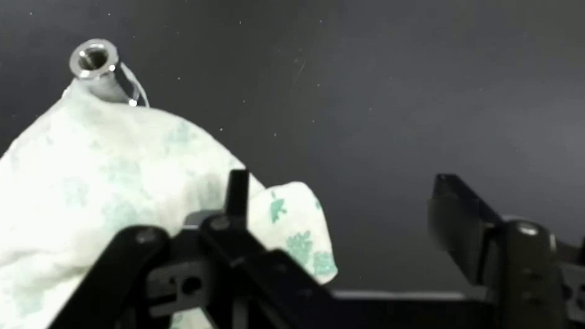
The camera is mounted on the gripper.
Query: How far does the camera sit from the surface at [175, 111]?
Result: It's about 37.1 cm away.
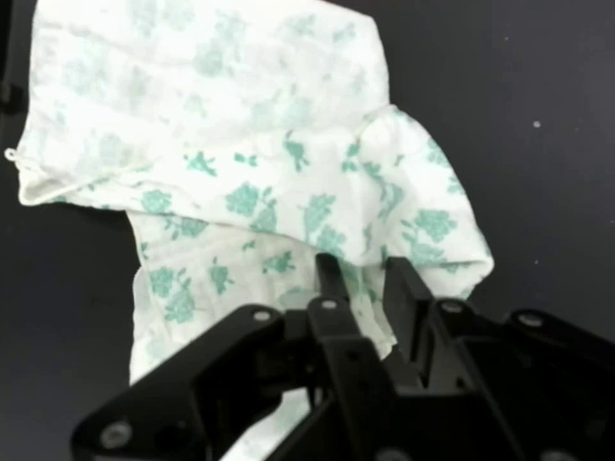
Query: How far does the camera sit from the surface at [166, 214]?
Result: It's about 18.5 cm away.
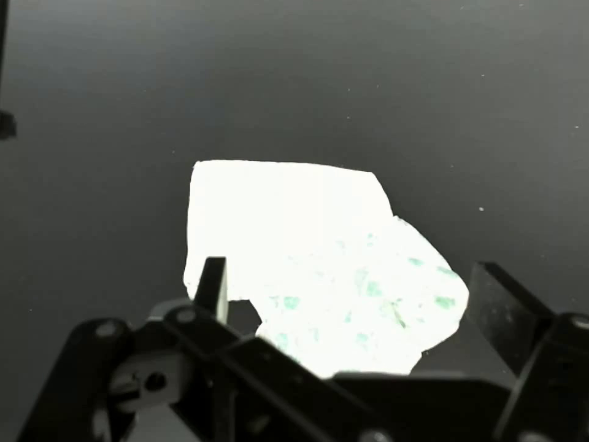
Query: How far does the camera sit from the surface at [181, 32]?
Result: It's about 29.0 cm away.
